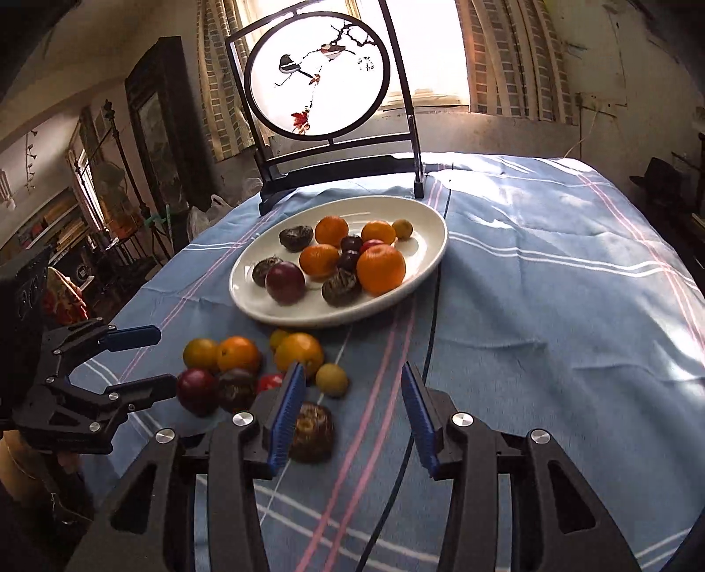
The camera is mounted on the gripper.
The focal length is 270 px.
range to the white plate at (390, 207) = 36cm
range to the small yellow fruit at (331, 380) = 18cm
